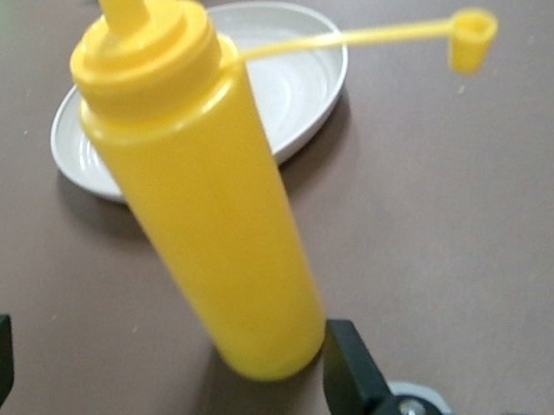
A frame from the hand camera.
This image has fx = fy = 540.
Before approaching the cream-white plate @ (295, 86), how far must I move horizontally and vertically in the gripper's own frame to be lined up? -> right by 6.8 cm and up by 7.0 cm
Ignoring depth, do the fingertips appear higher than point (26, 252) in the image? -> no
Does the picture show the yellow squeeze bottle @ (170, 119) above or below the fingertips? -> above
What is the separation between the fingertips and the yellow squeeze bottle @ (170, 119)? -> roughly 7.5 cm
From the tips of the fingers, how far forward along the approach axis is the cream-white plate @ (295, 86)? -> roughly 18.5 cm
